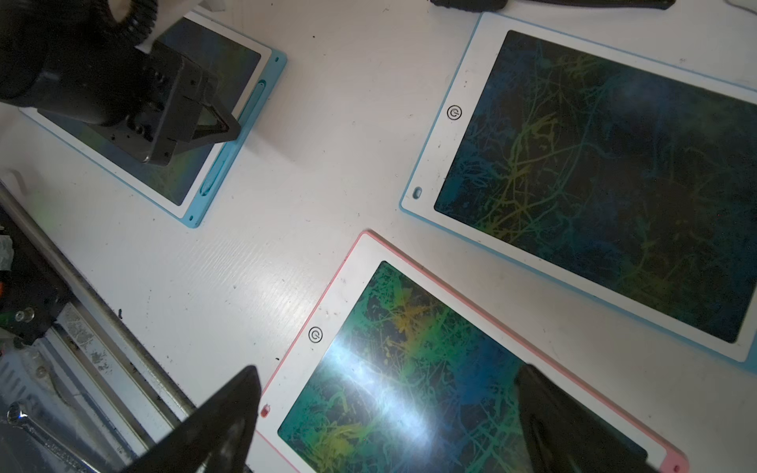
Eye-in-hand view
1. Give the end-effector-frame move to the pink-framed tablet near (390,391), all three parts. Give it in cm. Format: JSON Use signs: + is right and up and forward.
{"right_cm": 0.7, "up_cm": -11.5, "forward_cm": 7.7}
